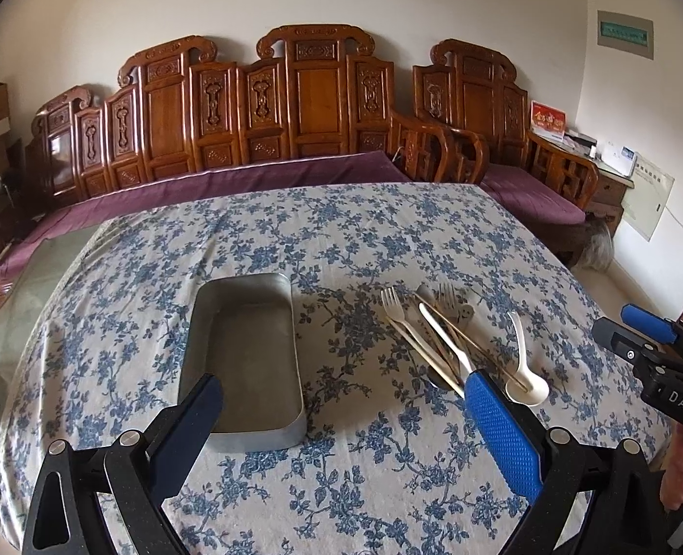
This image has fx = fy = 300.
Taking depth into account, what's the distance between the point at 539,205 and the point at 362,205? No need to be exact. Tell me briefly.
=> The Euclidean distance from the point at 539,205 to the point at 362,205 measures 764 millimetres.
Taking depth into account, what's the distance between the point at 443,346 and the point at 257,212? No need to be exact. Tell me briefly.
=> The Euclidean distance from the point at 443,346 to the point at 257,212 measures 466 millimetres.
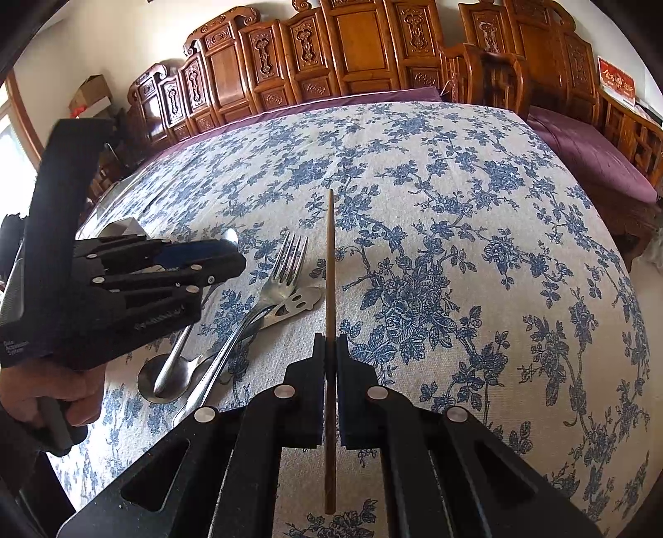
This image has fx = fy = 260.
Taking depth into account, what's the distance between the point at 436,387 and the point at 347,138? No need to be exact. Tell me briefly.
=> The Euclidean distance from the point at 436,387 to the point at 347,138 measures 337 millimetres.
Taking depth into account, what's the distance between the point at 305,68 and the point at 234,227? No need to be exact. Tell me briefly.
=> The Euclidean distance from the point at 305,68 to the point at 234,227 measures 1074 millimetres.
